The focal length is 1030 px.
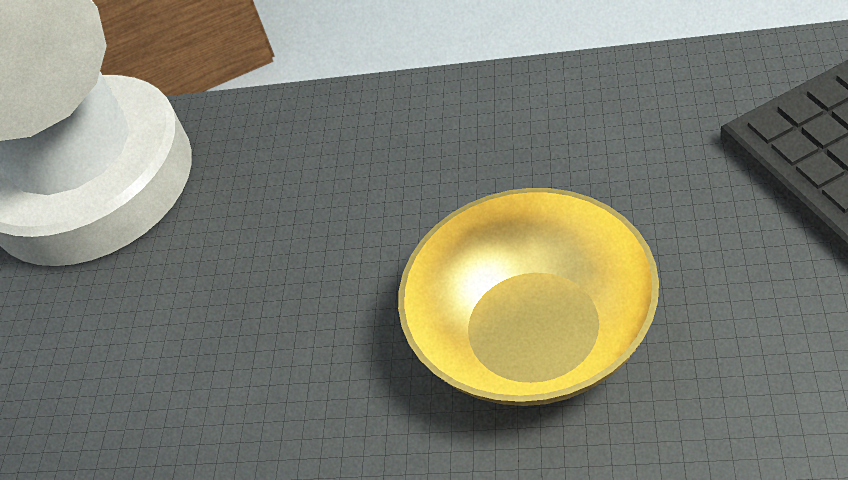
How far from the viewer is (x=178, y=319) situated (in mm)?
551

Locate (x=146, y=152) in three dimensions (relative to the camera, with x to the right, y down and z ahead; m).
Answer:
(-0.157, -0.050, 0.585)

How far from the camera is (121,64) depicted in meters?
1.565

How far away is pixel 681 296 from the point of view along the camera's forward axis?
19.75 inches

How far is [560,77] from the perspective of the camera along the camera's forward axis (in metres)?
0.611

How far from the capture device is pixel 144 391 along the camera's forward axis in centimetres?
52.6

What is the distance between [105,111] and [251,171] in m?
0.089

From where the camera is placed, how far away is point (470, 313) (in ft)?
1.684

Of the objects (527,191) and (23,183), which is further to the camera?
(23,183)

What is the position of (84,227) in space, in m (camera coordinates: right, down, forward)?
(-0.186, -0.007, 0.565)

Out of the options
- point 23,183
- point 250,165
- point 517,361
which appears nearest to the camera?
point 517,361

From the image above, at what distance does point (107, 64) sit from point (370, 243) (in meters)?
1.125

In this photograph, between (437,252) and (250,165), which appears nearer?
(437,252)

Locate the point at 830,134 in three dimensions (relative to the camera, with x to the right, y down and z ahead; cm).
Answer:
(20.7, -5.4, 52.5)

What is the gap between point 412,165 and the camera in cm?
58.9

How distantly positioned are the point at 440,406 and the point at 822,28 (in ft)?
1.044

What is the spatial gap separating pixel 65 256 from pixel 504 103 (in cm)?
26.5

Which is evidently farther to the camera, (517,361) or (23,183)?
(23,183)

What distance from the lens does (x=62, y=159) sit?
56.1cm

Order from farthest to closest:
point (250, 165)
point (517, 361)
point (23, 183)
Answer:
1. point (250, 165)
2. point (23, 183)
3. point (517, 361)

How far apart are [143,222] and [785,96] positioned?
0.359 m

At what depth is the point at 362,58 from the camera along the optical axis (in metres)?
1.642

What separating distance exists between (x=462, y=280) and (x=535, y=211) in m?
0.050
